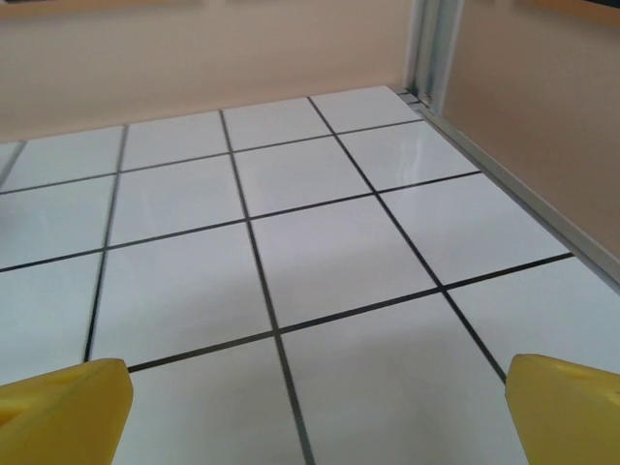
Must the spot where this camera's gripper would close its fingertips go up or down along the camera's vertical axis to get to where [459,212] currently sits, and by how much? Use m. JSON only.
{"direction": "up", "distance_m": 0.052}

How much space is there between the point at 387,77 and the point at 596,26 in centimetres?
24.2

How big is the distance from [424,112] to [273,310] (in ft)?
0.960

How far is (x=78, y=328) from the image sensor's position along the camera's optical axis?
21.5 cm

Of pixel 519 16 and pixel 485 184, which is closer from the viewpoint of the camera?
pixel 485 184

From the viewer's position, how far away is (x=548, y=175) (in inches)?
12.93

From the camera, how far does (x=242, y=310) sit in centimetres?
22.0

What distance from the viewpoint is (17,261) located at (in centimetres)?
25.7

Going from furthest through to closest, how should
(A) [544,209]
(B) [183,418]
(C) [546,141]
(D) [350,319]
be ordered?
(C) [546,141], (A) [544,209], (D) [350,319], (B) [183,418]

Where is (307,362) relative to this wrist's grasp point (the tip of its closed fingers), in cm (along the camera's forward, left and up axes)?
(10.1, 0.3, -3.0)

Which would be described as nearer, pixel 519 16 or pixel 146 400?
pixel 146 400

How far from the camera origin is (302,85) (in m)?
0.467

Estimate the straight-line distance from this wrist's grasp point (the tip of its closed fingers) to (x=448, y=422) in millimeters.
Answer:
109

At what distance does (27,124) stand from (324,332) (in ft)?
1.351

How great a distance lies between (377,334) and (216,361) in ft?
0.280

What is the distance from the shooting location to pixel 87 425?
77mm

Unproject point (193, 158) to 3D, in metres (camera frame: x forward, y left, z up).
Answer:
(0.349, 0.106, 0.071)

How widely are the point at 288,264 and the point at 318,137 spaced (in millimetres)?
170

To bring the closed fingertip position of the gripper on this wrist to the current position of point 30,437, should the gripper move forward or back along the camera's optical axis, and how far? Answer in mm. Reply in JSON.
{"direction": "back", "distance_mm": 30}

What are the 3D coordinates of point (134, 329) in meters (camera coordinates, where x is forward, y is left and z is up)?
(0.213, 0.098, -0.052)

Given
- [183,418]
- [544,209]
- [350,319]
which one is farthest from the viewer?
[544,209]

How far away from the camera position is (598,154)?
0.940ft

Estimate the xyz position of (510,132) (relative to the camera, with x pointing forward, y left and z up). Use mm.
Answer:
(370, -195, 102)

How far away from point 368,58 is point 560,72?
0.223m

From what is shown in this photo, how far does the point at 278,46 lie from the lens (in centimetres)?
43.1

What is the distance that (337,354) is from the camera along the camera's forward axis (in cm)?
19.7

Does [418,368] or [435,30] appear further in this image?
[435,30]
